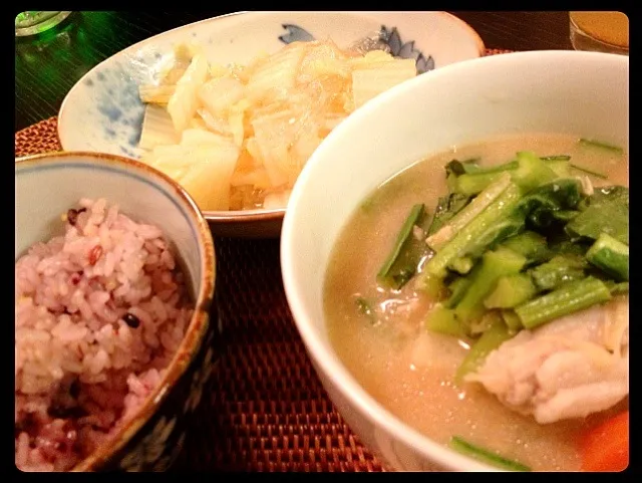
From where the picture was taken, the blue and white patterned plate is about 48.0 cm away.
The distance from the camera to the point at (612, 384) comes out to 24.8 cm.
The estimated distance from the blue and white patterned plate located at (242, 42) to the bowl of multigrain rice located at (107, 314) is 22.0 cm.
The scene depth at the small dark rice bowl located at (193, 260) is 30.2 cm.
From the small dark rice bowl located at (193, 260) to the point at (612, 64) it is 14.7 cm.
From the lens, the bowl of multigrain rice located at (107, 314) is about 30.1 cm away.
